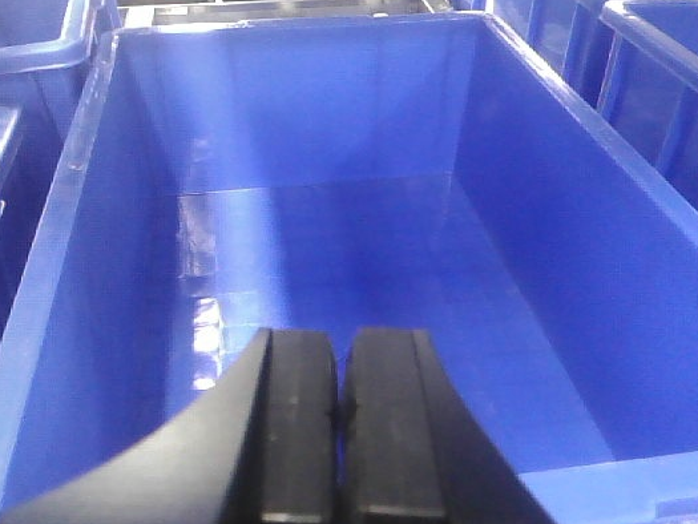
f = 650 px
1. How far away from the viewer does the surface at [306, 435] sit in m? Number only.
0.094
2. How much further away from here is the surface at [142, 152] than the surface at [52, 104] in m? Number only.
0.103
3. From the camera, how far is the surface at [672, 506] in m? Number only.
0.242
4. Depth check: is the surface at [613, 318] in front of the surface at [73, 353] from the camera's point of view?
no
5. In this picture, how far from the camera is the surface at [221, 480] in m? Number only.
0.072
